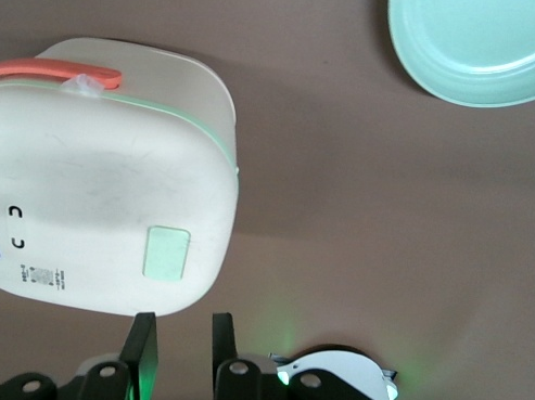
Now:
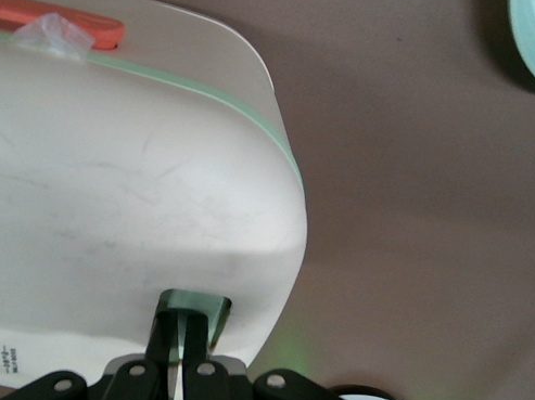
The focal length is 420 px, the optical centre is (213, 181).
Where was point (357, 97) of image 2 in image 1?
[301, 105]
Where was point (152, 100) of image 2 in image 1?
[136, 117]
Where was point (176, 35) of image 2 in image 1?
[157, 73]
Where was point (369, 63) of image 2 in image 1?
[306, 80]
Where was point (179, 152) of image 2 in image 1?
[151, 144]
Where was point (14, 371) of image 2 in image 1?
[62, 288]
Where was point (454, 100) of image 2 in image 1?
[373, 104]
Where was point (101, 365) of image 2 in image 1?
[116, 281]
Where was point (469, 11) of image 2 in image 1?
[373, 40]
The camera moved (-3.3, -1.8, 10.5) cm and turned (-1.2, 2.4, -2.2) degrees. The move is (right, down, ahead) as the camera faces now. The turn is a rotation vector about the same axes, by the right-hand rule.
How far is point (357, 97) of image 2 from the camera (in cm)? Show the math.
Match in image 1: (301, 105)
Lens distortion: small
Without the rotation = (301, 105) rotated by (1.2, -2.4, 2.2) degrees = (286, 100)
Disparity in x = 286 - 357 = -71 px
Pixels from centre = 286 - 213 = 73 px
Depth = (focal length · move right - pixels from centre · move ahead) / disparity = (420 · (-3.3) - 73 · 10.5) / (-71) = (-1386 - 766.5) / (-71) = -2152.5 / (-71) = 30.3 cm
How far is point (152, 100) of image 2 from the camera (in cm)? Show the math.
Match in image 1: (136, 117)
Lens distortion: small
Without the rotation = (136, 117) rotated by (1.2, -2.4, 2.2) degrees = (120, 104)
Disparity in x = 120 - 152 = -32 px
Pixels from centre = 120 - 213 = -93 px
Depth = (focal length · move right - pixels from centre · move ahead) / disparity = (420 · (-3.3) - (-93) · 10.5) / (-32) = (-1386 - (-976.5)) / (-32) = -409.5 / (-32) = 12.8 cm
